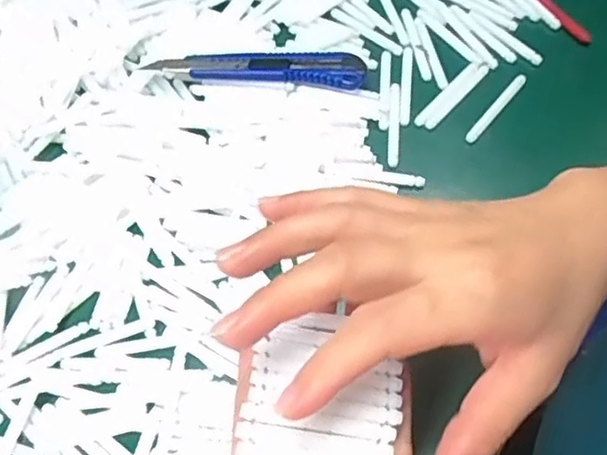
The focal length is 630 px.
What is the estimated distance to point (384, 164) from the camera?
1.249 feet

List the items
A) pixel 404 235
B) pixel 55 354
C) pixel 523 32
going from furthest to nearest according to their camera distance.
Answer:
1. pixel 523 32
2. pixel 55 354
3. pixel 404 235

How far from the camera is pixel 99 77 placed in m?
0.412

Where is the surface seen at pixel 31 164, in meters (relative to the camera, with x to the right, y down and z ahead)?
(-0.169, -0.039, 0.392)

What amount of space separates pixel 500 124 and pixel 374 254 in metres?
0.207

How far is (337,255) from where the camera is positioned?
8.53 inches

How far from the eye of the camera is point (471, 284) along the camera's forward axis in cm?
21.7

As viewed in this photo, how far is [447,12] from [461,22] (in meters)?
0.012

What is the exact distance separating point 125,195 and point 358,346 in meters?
0.216

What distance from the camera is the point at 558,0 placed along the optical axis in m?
0.425

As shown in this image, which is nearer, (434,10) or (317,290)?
(317,290)

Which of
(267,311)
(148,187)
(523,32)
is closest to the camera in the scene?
(267,311)

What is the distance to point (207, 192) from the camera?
37.6 centimetres

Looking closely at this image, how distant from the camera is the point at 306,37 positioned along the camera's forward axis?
1.394 ft

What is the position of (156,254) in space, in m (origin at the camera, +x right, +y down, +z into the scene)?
(-0.084, 0.015, 0.360)

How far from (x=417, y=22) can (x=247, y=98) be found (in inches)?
5.03

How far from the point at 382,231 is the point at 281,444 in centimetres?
8.7

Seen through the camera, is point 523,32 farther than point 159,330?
Yes

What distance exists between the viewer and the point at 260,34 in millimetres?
426

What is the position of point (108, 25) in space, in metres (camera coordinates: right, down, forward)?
(-0.133, -0.137, 0.429)

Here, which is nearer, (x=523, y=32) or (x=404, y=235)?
(x=404, y=235)

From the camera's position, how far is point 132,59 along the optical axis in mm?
426

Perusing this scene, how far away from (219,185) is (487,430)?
213mm
